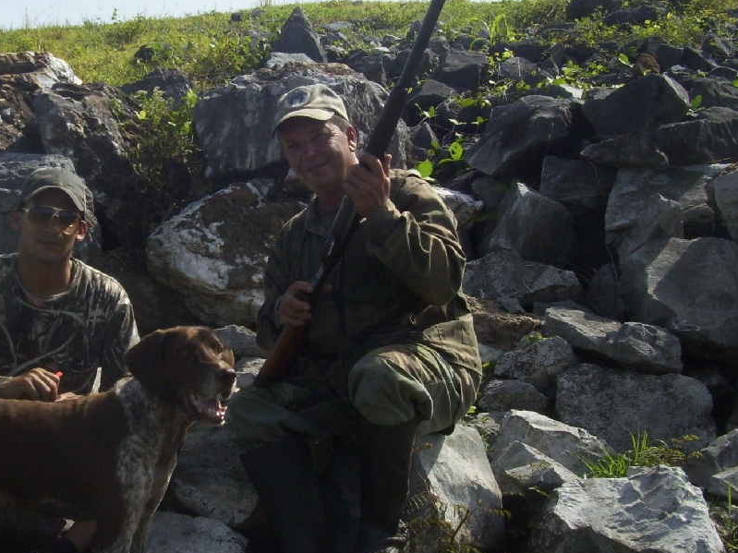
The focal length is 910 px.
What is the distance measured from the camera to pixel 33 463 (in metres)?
3.62

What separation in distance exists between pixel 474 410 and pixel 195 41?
24.0 feet

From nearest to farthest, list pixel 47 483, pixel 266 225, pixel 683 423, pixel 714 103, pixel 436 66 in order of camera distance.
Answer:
pixel 47 483 → pixel 683 423 → pixel 266 225 → pixel 714 103 → pixel 436 66

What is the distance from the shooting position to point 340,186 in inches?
181

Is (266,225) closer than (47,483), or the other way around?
(47,483)

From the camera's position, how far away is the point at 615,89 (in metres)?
7.82

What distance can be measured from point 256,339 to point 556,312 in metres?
2.17

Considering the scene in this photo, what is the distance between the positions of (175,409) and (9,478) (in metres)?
0.73

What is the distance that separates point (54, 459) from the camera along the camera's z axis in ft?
12.0

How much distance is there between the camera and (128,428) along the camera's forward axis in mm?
3747

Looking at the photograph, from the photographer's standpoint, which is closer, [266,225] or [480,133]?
[266,225]

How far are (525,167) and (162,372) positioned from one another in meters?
4.66

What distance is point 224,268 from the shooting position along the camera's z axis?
20.7ft

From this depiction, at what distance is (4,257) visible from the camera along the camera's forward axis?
15.4ft

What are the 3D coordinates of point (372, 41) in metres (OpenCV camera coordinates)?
(0.04, -3.17, 12.29)

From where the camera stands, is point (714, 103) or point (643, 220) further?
point (714, 103)

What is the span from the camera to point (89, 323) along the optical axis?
15.2 feet

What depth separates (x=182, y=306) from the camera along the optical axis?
6.57 metres

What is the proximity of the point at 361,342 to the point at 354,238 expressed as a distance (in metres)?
0.51

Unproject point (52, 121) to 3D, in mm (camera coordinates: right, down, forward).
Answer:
(-2399, -1178, 6722)

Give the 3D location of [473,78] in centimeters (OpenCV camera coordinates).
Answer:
(109, -208, 971)

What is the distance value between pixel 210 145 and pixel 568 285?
2898 mm

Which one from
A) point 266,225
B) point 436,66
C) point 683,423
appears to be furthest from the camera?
point 436,66
